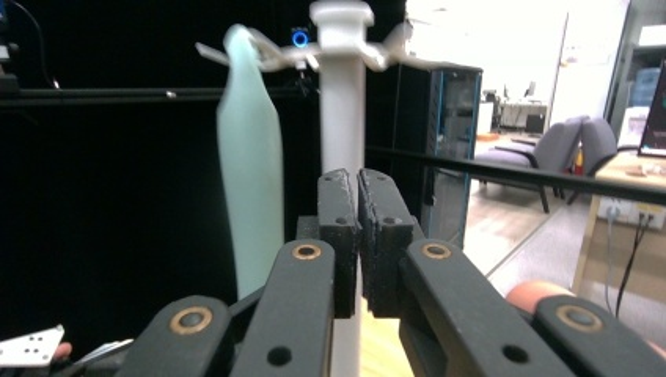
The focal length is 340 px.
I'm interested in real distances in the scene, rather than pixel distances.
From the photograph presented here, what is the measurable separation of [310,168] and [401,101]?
489mm

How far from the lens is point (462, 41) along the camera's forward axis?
4545 mm

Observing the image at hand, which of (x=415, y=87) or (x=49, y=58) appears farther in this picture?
(x=415, y=87)

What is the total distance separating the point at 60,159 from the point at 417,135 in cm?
123.2

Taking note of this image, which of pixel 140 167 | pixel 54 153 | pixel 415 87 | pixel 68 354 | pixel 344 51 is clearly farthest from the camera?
pixel 415 87

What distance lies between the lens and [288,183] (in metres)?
1.476

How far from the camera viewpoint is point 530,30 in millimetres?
3979

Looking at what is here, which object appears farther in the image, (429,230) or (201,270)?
(429,230)

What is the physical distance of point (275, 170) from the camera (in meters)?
0.147

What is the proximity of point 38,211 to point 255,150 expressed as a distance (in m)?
1.129

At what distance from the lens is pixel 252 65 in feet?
0.439

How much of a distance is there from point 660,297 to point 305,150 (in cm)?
140.2

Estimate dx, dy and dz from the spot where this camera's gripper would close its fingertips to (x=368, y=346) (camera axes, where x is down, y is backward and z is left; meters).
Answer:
(0.245, -0.429, -0.049)

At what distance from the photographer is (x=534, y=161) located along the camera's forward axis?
2.928 metres

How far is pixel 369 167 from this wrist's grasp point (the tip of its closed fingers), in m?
1.382

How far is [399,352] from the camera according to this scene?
0.525 m

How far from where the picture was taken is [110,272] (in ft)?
3.598

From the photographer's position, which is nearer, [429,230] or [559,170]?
[429,230]

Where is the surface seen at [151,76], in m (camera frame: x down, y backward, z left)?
(-0.337, -1.022, 0.543)

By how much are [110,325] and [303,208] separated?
0.837m

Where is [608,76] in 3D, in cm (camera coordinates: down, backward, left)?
(-115.5, -349.4, -285.5)

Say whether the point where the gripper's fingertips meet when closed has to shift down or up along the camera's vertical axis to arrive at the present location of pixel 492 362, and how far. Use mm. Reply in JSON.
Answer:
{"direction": "down", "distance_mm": 17}

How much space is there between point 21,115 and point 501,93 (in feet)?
15.583

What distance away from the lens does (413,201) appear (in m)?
1.548

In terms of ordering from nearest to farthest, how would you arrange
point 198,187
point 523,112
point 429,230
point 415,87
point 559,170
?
point 198,187
point 415,87
point 429,230
point 559,170
point 523,112

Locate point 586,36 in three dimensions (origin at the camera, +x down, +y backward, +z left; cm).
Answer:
(-159.7, -357.6, -269.0)

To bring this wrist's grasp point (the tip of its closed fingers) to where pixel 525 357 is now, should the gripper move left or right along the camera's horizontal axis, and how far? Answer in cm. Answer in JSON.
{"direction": "right", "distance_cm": 1.8}
